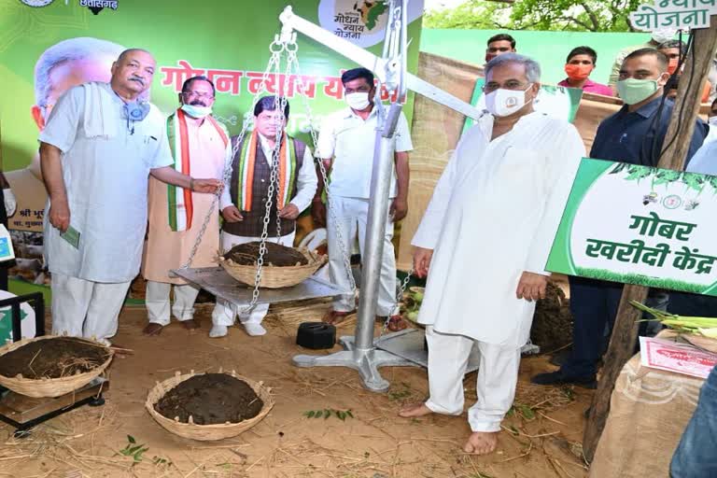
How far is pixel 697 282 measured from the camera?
2385 millimetres

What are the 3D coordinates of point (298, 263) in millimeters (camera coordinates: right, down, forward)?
(-336, 138, 3123)

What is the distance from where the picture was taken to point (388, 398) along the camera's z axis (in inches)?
139

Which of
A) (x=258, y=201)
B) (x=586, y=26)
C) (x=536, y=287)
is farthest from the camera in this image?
(x=586, y=26)

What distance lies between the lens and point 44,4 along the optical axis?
4043 mm

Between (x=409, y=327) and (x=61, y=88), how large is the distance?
3351 mm

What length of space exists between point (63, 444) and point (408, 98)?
3594mm

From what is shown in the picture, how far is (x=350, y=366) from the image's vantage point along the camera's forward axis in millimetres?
3803

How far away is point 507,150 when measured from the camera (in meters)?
2.65

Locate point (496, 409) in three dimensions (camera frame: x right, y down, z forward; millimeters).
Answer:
(717, 887, 2916)

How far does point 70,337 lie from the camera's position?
3.11 m

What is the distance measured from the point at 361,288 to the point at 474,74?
8.78ft

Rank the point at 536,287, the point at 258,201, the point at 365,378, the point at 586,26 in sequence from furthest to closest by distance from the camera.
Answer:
1. the point at 586,26
2. the point at 258,201
3. the point at 365,378
4. the point at 536,287

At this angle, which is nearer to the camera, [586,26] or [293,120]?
[293,120]

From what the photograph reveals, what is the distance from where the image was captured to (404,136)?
4.57 m

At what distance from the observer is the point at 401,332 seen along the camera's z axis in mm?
4312

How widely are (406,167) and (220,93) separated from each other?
161 centimetres

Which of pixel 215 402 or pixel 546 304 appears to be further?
pixel 546 304

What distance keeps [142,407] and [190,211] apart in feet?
5.31

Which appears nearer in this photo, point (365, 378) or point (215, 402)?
point (215, 402)

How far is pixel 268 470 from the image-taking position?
8.78 feet

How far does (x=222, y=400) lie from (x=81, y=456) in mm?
689

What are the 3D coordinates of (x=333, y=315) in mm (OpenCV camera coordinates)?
(-219, 672, 4945)
